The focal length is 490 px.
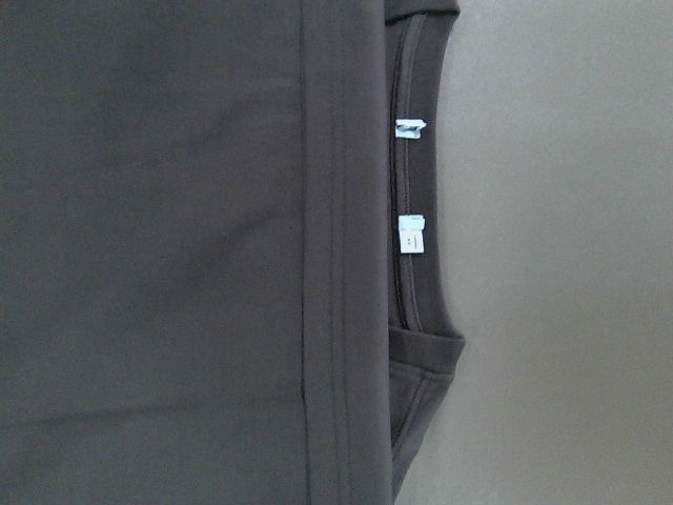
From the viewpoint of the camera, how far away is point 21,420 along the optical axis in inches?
9.40

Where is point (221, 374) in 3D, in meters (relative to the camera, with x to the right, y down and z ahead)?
(-0.058, 0.061, 0.242)

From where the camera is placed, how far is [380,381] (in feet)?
0.795

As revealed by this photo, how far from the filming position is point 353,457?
0.792 feet

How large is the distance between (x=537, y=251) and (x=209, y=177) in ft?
0.560

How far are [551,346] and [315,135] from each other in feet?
0.526

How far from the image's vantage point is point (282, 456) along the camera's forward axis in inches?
9.53

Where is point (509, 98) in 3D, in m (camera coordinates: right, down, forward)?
(0.088, -0.078, 0.250)

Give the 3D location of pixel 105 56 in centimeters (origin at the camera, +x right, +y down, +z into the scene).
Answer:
(-11.9, -9.9, 24.8)

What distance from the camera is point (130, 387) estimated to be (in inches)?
9.51

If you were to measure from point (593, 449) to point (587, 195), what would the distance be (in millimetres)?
129

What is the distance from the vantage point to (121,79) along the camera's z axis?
247mm

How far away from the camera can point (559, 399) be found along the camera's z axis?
24.6 centimetres

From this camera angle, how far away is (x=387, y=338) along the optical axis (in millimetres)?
242

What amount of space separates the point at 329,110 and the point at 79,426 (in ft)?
0.659

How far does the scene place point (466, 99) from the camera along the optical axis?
0.818 feet

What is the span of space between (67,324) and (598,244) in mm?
271
